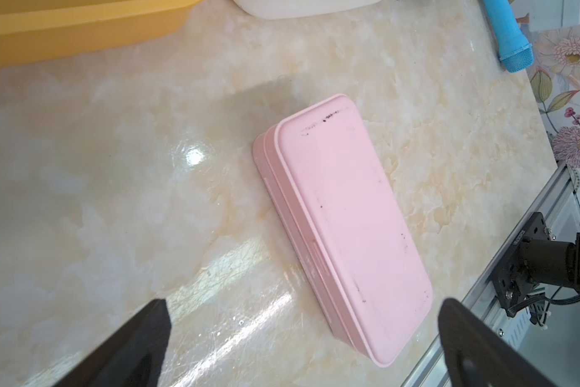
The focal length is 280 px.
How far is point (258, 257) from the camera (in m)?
0.240
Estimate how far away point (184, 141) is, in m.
0.222
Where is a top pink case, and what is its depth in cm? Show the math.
Position in the image: (327, 185)
Endpoints: (296, 114), (400, 350)
Apparent span = sqrt((400 - 296)^2 + (350 - 114)^2) = 258 px
Physical span: about 19.6 cm
Distance = focal length * physical span / apparent span = 280 * 19.6 / 258 = 21.3 cm
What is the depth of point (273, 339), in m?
0.236
